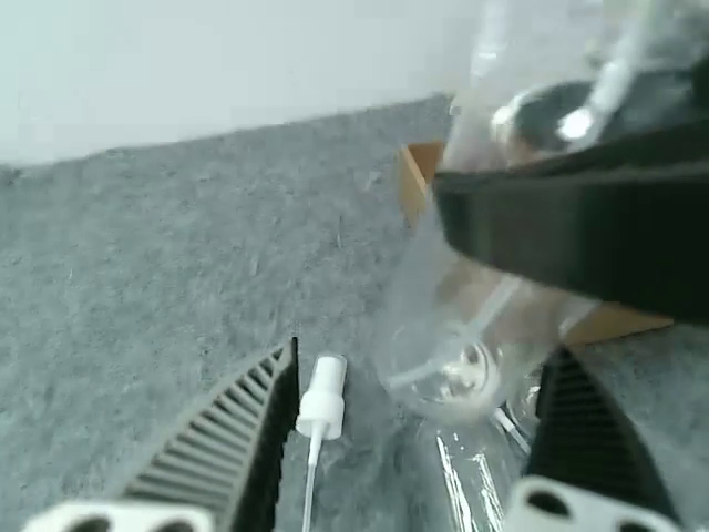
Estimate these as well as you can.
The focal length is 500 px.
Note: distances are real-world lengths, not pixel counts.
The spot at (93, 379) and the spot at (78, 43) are 284 mm apart.
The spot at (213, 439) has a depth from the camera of 89 mm.
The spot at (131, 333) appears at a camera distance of 282 mm.
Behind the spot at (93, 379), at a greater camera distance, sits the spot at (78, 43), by 132 mm.
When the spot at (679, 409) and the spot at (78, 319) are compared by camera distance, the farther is the spot at (78, 319).
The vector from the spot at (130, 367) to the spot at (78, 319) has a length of 52 mm.
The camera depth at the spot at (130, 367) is 268 mm.
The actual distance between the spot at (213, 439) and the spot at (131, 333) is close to 218 mm.
